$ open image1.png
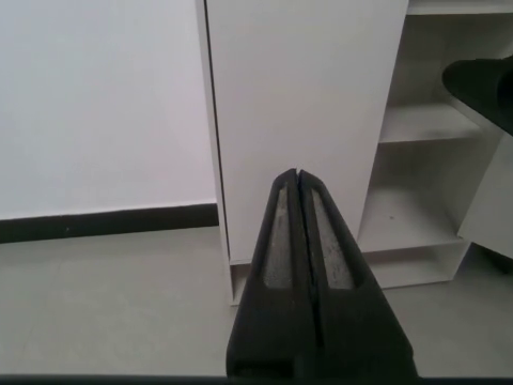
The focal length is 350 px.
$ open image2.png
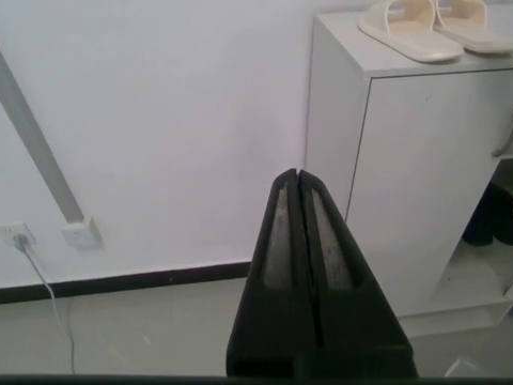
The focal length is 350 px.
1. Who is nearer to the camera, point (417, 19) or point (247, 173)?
Point (417, 19).
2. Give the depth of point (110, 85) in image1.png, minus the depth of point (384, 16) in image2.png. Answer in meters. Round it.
0.21 m.
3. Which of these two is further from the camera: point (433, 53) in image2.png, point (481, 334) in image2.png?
Point (481, 334) in image2.png.
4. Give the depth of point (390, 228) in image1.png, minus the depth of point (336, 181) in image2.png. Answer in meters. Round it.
0.13 m.
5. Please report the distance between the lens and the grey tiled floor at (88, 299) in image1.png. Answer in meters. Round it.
Approx. 0.71 m.
